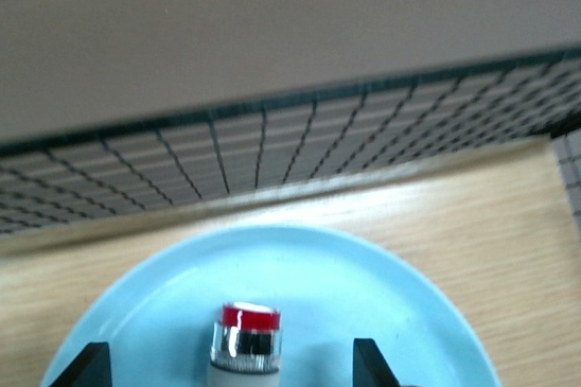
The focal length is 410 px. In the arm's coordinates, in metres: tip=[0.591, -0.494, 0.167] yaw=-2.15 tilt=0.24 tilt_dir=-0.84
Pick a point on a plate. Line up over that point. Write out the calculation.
Plate: pixel (339, 289)
Where the gripper would land: (234, 349)
Error right in the image ≈ 0.047 m
Error up in the image ≈ 0.021 m
Image right, in the arm's axes = (cos(yaw), sin(yaw)) = (cos(-2.15), sin(-2.15)) = (-0.547, -0.837)
Image up, in the arm's axes = (-sin(yaw), cos(yaw)) = (0.837, -0.547)
Move = error right × image right + error up × image up = 0.047 × (-0.547, -0.837) + 0.021 × (0.837, -0.547) = (-0.008, -0.051) m
New position = tip + move = (0.591, -0.494) + (-0.008, -0.051) = (0.583, -0.545) m
Distance to move = √((-0.008)² + (-0.051)²) = 0.052 m
Lined up to begin with (within 0.02 m)? 0.052 ≥ 0.02, so no
